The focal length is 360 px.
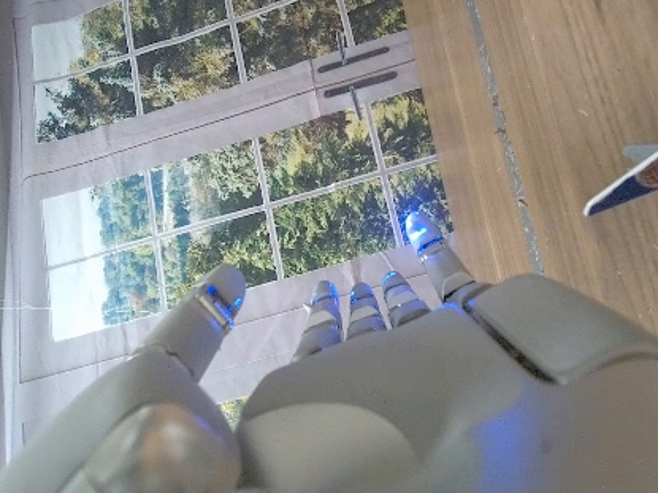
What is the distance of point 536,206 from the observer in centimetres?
25.5

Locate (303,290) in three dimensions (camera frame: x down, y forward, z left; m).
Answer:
(0.063, 0.555, 0.038)

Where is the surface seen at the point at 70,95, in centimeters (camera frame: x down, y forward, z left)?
(-25.3, 67.6, 47.0)

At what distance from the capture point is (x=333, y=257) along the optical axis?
21.98 inches

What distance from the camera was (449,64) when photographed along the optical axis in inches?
15.63

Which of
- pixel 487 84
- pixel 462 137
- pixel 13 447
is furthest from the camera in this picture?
pixel 13 447

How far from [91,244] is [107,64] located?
0.31m

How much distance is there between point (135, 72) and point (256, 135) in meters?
0.26

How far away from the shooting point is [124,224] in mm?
618

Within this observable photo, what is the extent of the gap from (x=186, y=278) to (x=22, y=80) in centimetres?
48.9

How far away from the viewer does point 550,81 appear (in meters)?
0.21

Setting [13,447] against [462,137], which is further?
[13,447]

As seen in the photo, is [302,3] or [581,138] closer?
[581,138]

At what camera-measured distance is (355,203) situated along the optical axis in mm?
565

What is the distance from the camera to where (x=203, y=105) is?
2.068ft

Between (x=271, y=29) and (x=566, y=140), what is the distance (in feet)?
1.87

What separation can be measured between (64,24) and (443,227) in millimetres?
786

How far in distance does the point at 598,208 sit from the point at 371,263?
1.429 ft

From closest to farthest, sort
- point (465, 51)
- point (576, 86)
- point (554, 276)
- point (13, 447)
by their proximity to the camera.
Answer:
1. point (576, 86)
2. point (554, 276)
3. point (465, 51)
4. point (13, 447)

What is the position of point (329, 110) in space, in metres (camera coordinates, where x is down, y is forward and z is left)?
(-0.209, 0.592, -0.001)

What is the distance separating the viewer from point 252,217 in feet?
1.93

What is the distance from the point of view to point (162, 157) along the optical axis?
2.057ft

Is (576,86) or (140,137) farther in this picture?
(140,137)
